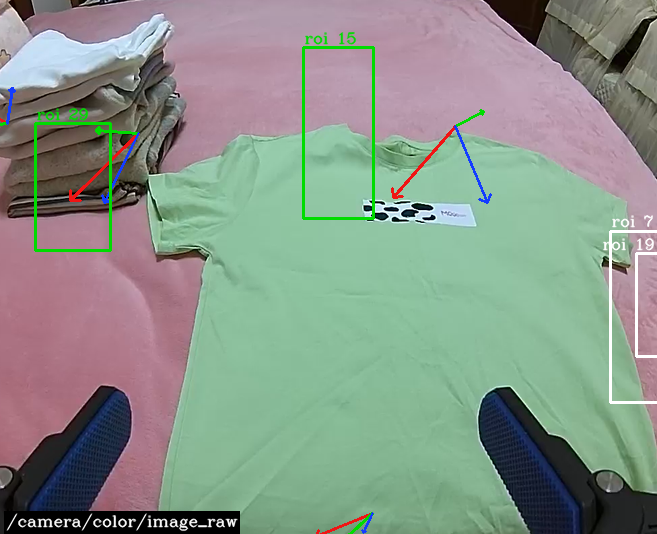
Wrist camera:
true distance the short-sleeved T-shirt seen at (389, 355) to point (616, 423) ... 25.0 cm
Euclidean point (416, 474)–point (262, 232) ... 29.4 cm
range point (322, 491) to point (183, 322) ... 20.7 cm
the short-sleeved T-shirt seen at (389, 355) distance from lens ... 36.8 cm
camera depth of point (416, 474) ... 30.2 cm
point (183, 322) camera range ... 38.5 cm
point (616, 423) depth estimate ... 31.6 cm
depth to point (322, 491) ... 29.3 cm
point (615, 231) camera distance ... 47.7 cm
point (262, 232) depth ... 45.2 cm
